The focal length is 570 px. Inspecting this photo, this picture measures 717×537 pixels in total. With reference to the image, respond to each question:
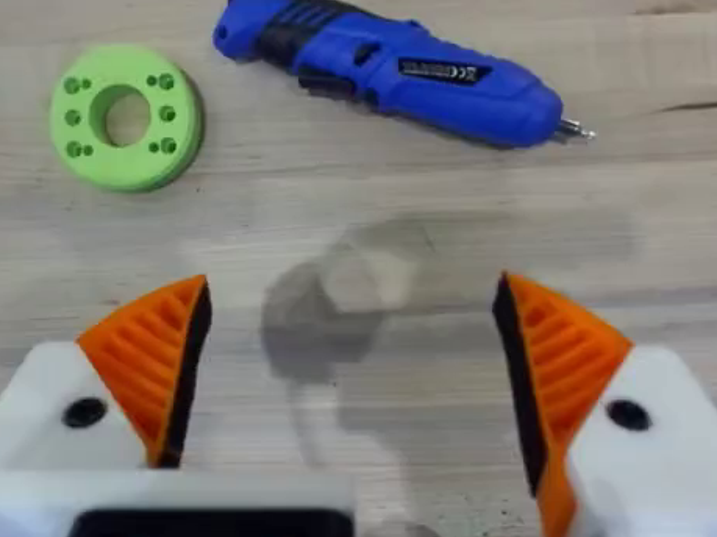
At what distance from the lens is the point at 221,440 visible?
0.361 metres

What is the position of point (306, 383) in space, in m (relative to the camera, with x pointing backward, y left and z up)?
(-0.360, 0.033, -0.072)

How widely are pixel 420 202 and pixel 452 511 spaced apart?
7.66 inches

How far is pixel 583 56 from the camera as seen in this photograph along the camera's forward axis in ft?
1.173

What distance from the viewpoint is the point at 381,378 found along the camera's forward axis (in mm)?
360

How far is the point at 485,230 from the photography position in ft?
1.177

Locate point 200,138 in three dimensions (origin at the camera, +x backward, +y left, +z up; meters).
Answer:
(-0.358, 0.100, 0.083)

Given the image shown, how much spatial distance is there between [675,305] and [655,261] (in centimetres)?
3.0

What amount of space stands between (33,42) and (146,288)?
0.569 ft

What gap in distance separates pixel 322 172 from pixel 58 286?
183 millimetres

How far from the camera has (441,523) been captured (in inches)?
14.24

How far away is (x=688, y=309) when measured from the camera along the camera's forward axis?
359mm

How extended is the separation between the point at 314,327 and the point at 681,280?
0.229m

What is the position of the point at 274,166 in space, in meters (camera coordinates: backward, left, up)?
(-0.359, 0.053, 0.065)

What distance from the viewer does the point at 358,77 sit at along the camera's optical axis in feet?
1.058

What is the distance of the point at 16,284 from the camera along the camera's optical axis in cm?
36.0

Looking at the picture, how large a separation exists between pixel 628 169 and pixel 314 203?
0.196 metres

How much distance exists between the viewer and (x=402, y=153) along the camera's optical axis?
358 mm
